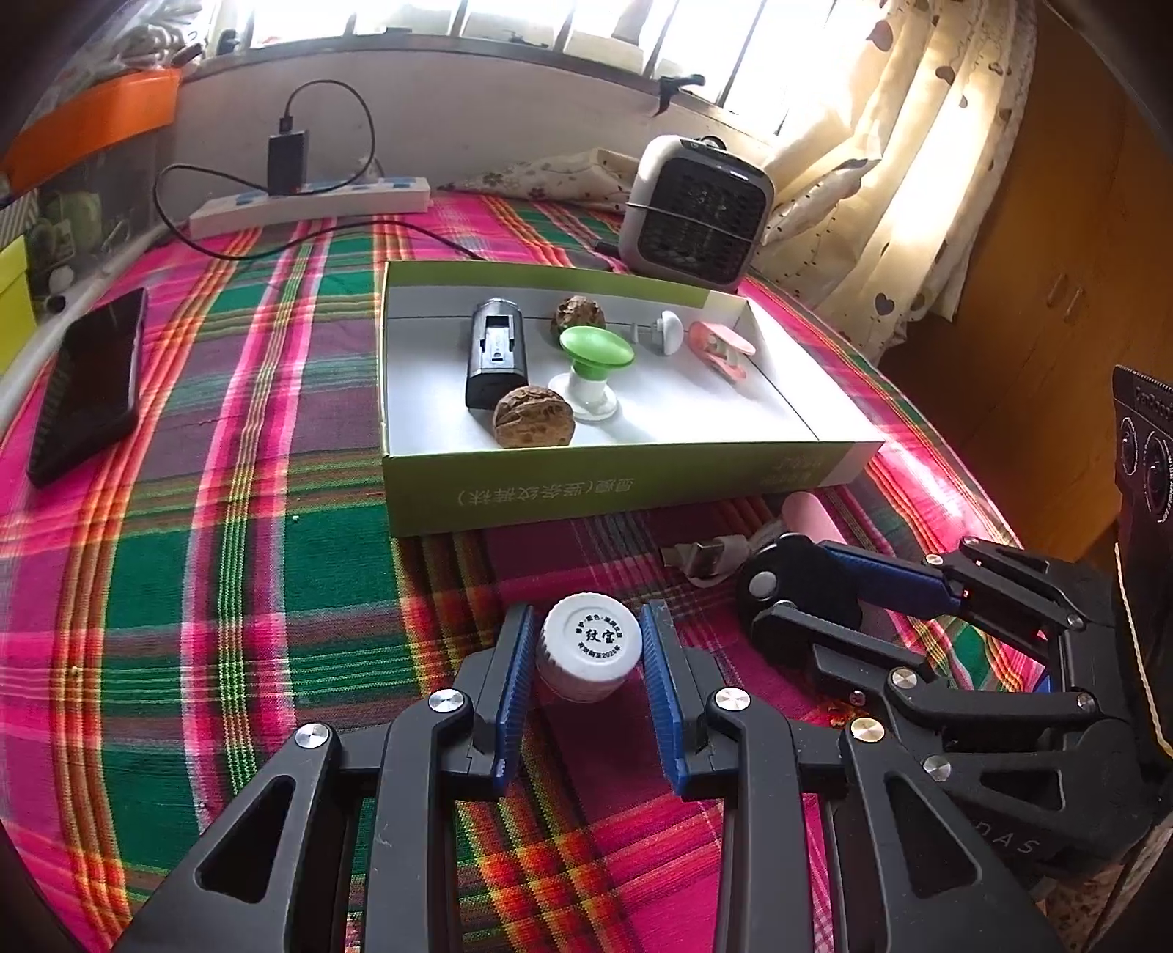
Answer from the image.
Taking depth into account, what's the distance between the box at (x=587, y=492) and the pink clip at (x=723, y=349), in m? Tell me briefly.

Around 0.163 m.

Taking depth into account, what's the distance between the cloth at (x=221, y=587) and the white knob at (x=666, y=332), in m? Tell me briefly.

Around 0.243 m.

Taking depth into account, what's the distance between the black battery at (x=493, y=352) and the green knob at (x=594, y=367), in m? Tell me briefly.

Around 0.043 m.

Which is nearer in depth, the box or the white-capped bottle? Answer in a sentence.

The nearer one is the white-capped bottle.

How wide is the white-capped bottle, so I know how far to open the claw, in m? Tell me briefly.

Approximately 0.026 m.

